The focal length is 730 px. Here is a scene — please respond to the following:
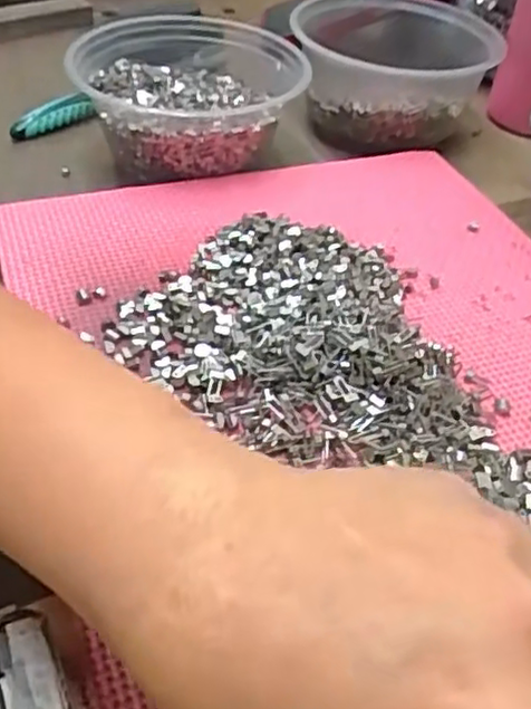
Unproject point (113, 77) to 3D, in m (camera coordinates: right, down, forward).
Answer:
(-0.091, -0.166, 0.439)

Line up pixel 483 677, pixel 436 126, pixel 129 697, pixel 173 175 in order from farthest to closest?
pixel 436 126 > pixel 173 175 > pixel 129 697 > pixel 483 677

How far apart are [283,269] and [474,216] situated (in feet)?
0.42

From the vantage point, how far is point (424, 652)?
0.13 meters

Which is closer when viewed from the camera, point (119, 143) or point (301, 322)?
point (301, 322)

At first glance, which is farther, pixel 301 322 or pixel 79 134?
pixel 79 134

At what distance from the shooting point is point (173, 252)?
352 mm

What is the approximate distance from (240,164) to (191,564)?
0.32 metres

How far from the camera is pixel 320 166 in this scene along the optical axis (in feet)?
1.42

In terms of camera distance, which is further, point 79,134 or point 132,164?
point 79,134

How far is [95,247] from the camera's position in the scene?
1.168 ft

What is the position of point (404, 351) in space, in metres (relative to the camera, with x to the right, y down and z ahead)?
(0.057, -0.001, 0.297)

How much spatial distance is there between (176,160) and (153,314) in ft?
0.40

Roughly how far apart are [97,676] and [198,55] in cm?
44.6

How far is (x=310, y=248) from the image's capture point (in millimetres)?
354

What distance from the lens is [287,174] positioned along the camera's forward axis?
0.42 meters

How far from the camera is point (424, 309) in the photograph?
341 mm

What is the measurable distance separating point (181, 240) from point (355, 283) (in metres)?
0.09

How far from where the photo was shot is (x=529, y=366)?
1.045 feet

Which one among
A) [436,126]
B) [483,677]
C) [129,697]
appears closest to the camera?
[483,677]

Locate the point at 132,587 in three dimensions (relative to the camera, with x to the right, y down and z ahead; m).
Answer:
(-0.026, 0.045, 0.142)

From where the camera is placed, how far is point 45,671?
0.636 feet

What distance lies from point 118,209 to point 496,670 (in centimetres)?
31.2
